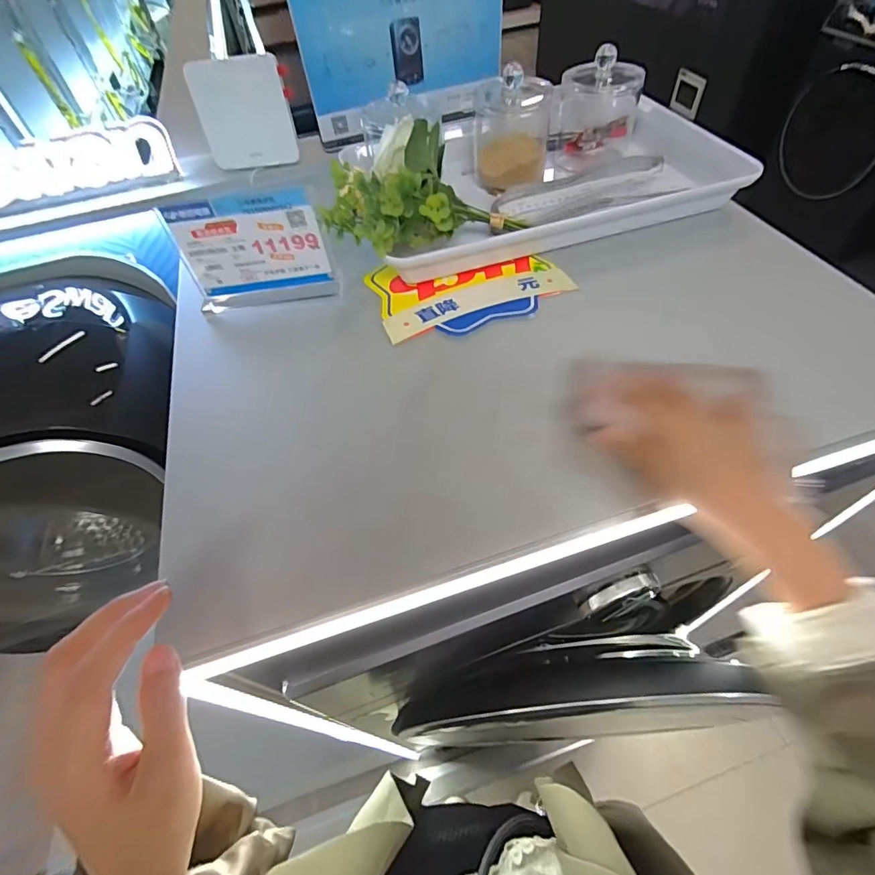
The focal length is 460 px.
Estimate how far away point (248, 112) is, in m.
0.61
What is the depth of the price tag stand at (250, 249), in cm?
46.7
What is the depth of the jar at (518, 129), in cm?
57.1
